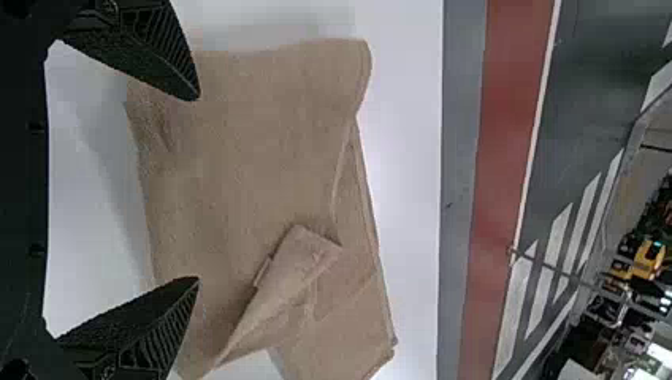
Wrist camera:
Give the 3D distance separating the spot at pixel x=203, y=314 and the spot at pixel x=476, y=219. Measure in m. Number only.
2.50
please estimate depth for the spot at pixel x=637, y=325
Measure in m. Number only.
6.14
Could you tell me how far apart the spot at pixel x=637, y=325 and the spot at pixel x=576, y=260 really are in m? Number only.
2.44
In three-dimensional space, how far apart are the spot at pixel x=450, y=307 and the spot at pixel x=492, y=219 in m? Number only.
0.77
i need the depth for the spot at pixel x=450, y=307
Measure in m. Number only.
2.70
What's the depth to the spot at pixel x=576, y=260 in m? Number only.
5.19
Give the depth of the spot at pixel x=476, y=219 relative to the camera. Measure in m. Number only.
2.52
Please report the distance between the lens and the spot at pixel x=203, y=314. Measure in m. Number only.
0.29
